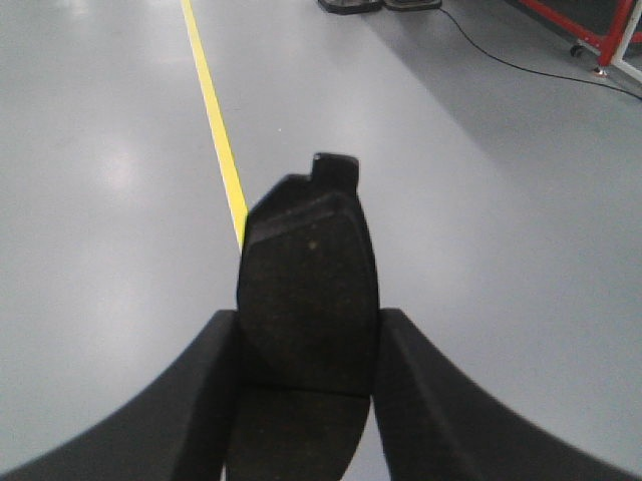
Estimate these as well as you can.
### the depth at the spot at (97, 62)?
Around 2.54 meters.

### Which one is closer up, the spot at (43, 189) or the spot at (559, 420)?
The spot at (559, 420).

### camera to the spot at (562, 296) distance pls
Around 1.41 meters.

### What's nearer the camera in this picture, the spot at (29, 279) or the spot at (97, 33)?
The spot at (29, 279).

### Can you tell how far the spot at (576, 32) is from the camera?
Around 2.64 meters.

